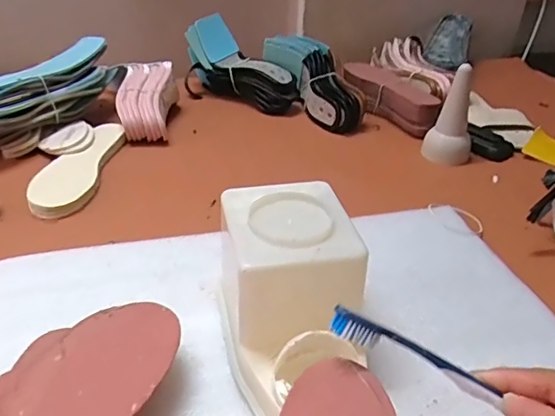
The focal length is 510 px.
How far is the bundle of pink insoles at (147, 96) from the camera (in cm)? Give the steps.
Edges: (149, 62), (149, 141)
Actual size ≈ 12.2 cm
Apparent size = 141 - 62 = 79 px
Distance from the camera = focal length × actual size / apparent size = 510 × 12.2 / 79 = 78.8 cm
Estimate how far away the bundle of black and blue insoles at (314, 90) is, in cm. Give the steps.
Edges: (279, 35), (353, 130)
Actual size ≈ 20.3 cm
Apparent size = √((353 - 279)² + (130 - 35)²) = 120 px
Distance from the camera = focal length × actual size / apparent size = 510 × 20.3 / 120 = 86.3 cm
